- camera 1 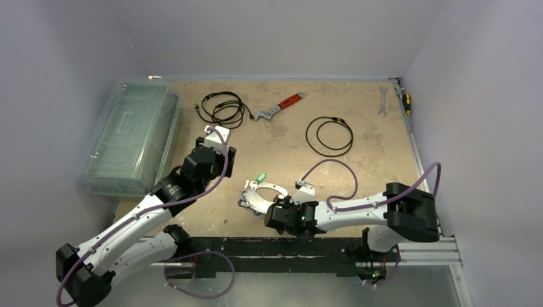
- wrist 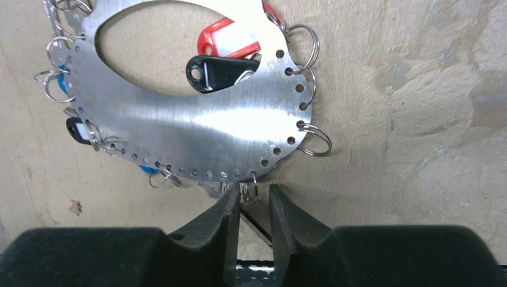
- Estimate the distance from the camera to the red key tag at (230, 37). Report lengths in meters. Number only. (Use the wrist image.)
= 0.139
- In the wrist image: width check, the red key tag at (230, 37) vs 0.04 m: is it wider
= No.
